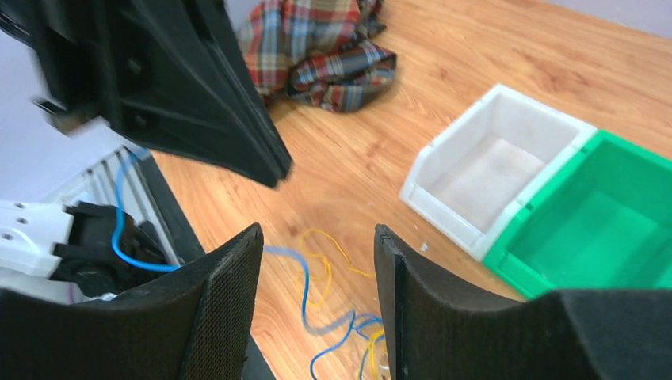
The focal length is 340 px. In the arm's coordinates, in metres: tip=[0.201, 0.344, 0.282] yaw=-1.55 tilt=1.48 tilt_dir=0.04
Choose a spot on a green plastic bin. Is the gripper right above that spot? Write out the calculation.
Green plastic bin: at (586, 237)
Going straight down, the gripper lands at: (384, 346)
Offset right in the picture ≈ 0.231 m
Offset up in the picture ≈ 0.100 m
Picture right, in the arm's axes = (cos(yaw), sin(yaw)) = (cos(-1.55), sin(-1.55)) = (0.021, -1.000)
Picture up, in the arm's axes = (-sin(yaw), cos(yaw)) = (1.000, 0.021)
Move = offset right × picture right + offset up × picture up = 0.231 × (0.021, -1.000) + 0.100 × (1.000, 0.021) = (0.105, -0.229) m
New position = tip + move = (0.201, 0.344) + (0.105, -0.229) = (0.306, 0.115) m
Distance to move = √(0.105² + (-0.229)²) = 0.252 m
Lined up (within 0.02 m)? 0.252 ≥ 0.02, so no
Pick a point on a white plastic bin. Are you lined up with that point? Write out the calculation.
White plastic bin: at (490, 160)
Going straight down, the gripper lands at: (384, 346)
Offset right in the picture ≈ 0.161 m
Offset up in the picture ≈ 0.220 m
Picture right, in the arm's axes = (cos(yaw), sin(yaw)) = (cos(-1.55), sin(-1.55)) = (0.021, -1.000)
Picture up, in the arm's axes = (-sin(yaw), cos(yaw)) = (1.000, 0.021)
Move = offset right × picture right + offset up × picture up = 0.161 × (0.021, -1.000) + 0.220 × (1.000, 0.021) = (0.223, -0.156) m
New position = tip + move = (0.201, 0.344) + (0.223, -0.156) = (0.424, 0.188) m
Distance to move = √(0.223² + (-0.156)²) = 0.272 m
Lined up (within 0.02 m)? 0.272 ≥ 0.02, so no
